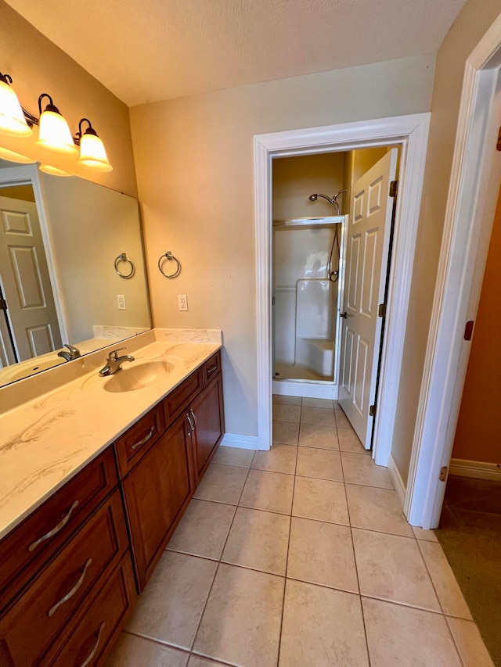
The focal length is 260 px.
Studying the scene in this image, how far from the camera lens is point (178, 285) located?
1871mm

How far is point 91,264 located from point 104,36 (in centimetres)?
102

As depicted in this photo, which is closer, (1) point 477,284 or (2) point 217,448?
(1) point 477,284

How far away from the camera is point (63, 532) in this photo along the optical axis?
2.33ft

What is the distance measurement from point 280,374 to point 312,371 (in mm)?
384

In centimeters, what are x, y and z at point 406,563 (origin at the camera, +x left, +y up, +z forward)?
(-72, -107, 123)

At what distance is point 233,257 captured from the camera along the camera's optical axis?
175 centimetres

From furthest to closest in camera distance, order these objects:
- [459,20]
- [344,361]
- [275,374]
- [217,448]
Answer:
[275,374] > [344,361] > [217,448] > [459,20]

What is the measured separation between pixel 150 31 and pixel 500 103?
1457 millimetres

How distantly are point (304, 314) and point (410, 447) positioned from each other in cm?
198

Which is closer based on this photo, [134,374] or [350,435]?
[134,374]

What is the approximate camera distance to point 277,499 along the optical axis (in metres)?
1.59

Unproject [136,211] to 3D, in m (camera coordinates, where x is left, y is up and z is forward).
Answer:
(0.76, 0.82, 1.78)

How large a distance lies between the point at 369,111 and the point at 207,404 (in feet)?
6.22

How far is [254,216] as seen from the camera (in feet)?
5.44

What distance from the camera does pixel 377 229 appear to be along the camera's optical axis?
171 cm

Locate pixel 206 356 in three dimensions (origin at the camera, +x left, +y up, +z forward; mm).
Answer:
(270, -143, 1615)

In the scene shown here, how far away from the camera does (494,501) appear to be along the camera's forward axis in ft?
5.03

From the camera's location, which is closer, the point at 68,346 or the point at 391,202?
the point at 68,346

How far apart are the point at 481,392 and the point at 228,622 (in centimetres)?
176

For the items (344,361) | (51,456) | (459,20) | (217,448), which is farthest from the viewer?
(344,361)

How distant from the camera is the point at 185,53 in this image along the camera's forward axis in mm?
1289

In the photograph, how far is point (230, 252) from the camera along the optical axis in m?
1.75
